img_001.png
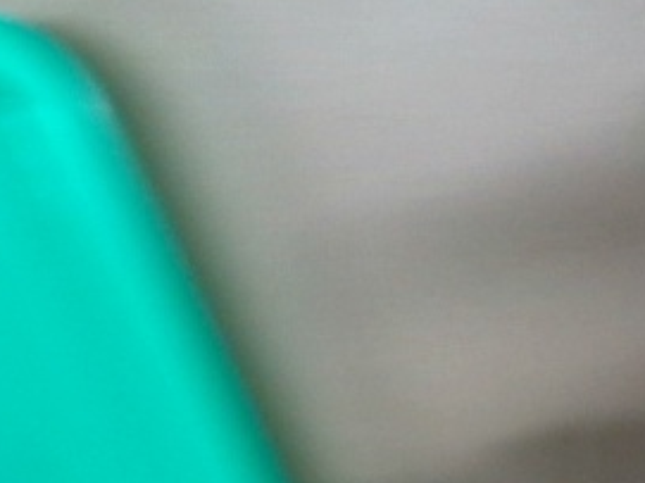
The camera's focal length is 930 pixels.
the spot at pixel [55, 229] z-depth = 10.8 inches
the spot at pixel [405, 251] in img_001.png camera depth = 9.9 inches
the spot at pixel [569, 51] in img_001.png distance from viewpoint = 9.1 inches
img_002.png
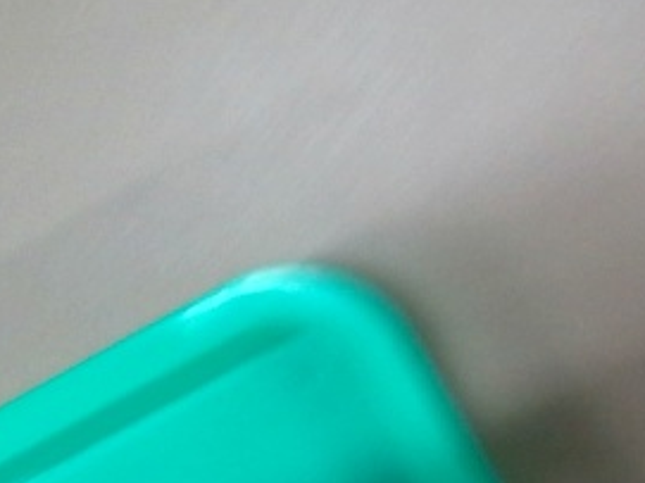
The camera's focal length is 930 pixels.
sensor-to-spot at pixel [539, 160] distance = 10.8 inches
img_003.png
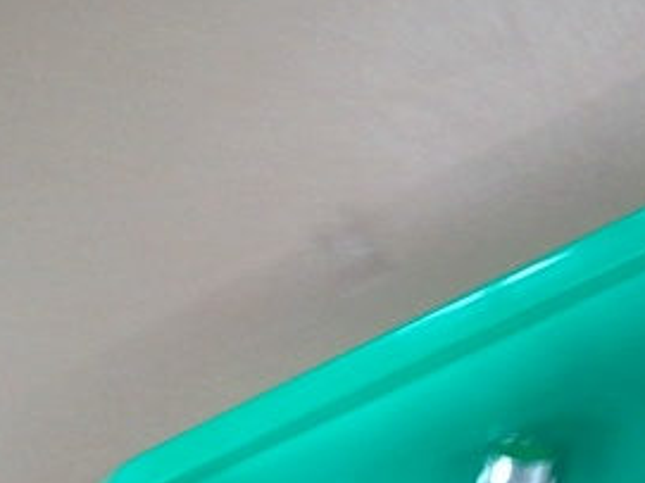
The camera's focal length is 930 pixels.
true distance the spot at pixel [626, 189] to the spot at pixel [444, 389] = 4.0 inches
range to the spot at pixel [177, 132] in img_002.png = 11.4 inches
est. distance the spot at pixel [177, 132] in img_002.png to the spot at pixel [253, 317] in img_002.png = 2.5 inches
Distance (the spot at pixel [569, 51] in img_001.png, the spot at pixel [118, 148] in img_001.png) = 4.6 inches
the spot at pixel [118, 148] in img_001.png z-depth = 9.8 inches
